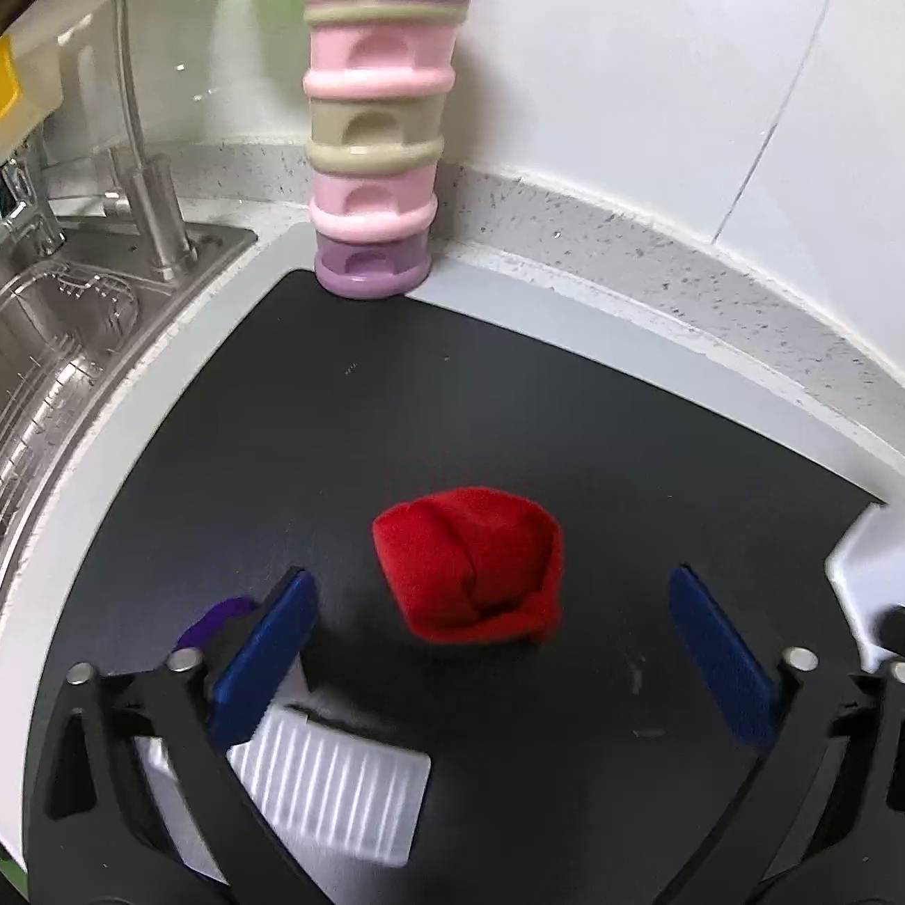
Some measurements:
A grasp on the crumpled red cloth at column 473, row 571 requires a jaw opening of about 2.2 inches.
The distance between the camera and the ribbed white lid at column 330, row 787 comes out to 4.3 inches.
